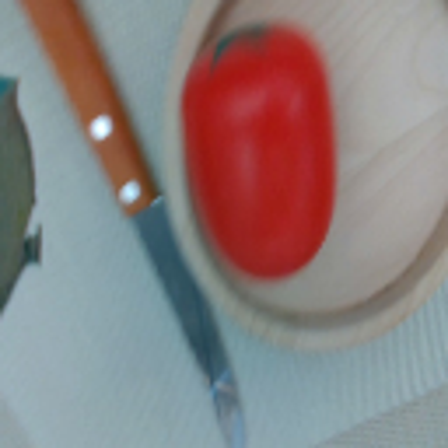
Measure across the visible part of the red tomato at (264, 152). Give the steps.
Physical size ≈ 5.1 cm
Edge pixels: (186, 158), (329, 148)
Size in pixels = √((329 − 186)² + (158 − 148)²) = 143 px
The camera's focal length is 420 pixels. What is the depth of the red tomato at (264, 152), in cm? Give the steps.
Distance from the camera = focal length × physical size ÷ size in pixels = 420 × 5.1 ÷ 143 = 15.0 cm
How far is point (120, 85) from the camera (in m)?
0.17
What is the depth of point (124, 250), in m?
0.20
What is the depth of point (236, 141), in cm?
14.4
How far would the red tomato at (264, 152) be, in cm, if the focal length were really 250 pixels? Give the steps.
Distance from the camera = focal length × physical size ÷ size in pixels = 250 × 5.1 ÷ 143 = 8.9 cm
